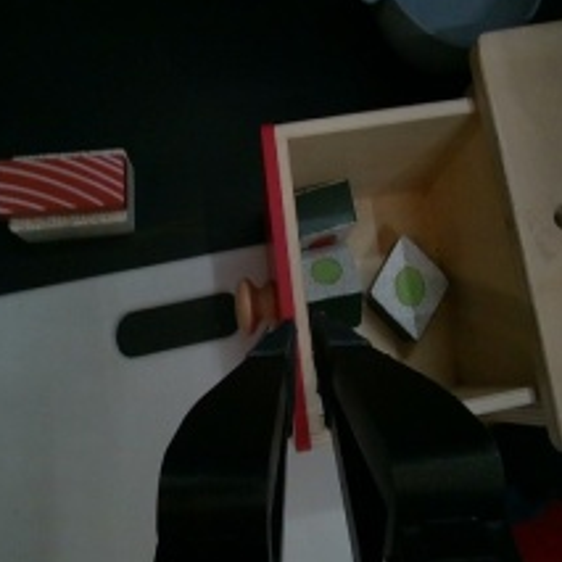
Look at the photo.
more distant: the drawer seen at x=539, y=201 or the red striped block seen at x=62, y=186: red striped block
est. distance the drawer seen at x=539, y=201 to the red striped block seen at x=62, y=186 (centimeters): 25
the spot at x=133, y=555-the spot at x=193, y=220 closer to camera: spot at x=133, y=555
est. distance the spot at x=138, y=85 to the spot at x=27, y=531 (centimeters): 22
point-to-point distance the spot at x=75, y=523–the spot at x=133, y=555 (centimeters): 4
